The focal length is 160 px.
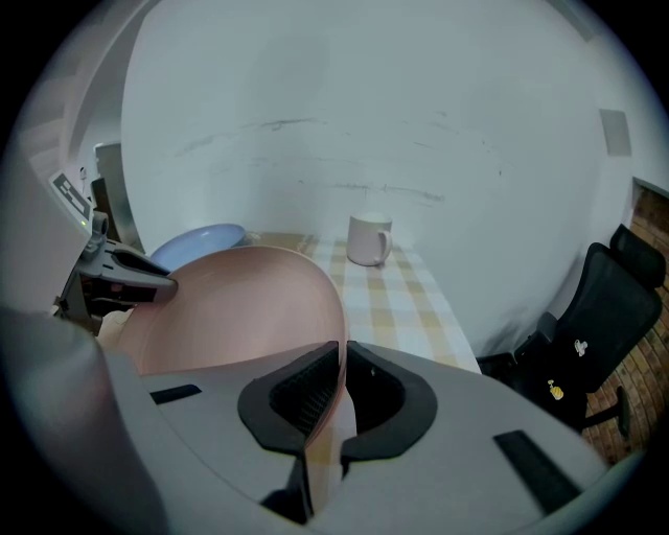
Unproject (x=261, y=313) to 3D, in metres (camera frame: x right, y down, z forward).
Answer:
(-0.090, 0.055, 0.163)

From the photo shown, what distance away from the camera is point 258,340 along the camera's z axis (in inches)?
5.83

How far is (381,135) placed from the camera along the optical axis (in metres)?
0.283

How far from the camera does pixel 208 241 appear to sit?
1.136ft

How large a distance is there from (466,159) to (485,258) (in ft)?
0.993

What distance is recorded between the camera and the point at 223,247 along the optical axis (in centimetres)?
32.6

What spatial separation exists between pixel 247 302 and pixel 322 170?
32.1 centimetres

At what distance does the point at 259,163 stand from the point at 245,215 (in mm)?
155

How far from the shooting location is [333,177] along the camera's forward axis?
1.117 feet

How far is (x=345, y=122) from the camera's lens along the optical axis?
27.6cm

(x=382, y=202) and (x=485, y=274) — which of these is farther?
(x=485, y=274)

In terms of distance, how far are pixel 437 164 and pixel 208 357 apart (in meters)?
0.529

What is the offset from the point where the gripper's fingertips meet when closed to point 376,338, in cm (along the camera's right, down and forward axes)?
(4.9, 3.3, 6.8)

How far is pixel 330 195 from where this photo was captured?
36.3cm

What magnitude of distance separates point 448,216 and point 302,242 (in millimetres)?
380

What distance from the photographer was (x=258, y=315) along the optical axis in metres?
0.162

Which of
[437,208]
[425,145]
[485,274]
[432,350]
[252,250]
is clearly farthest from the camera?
[485,274]

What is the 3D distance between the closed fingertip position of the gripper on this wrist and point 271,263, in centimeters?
13.2

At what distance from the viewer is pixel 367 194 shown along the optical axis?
0.353 metres

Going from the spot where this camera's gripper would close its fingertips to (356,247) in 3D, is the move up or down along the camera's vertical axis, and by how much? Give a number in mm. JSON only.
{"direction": "up", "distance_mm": 87}

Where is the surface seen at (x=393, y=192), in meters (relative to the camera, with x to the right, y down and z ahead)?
(0.123, -0.171, 0.344)

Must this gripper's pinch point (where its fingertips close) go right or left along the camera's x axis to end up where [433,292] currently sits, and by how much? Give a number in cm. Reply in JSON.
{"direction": "right", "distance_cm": 16.5}

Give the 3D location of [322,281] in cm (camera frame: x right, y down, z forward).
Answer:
(-2.0, 1.7, 16.1)

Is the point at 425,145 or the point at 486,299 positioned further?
the point at 486,299

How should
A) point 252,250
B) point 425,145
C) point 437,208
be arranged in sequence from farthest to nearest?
point 437,208, point 425,145, point 252,250

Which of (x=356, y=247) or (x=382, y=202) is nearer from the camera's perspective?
(x=356, y=247)

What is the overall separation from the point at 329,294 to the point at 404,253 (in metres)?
0.268
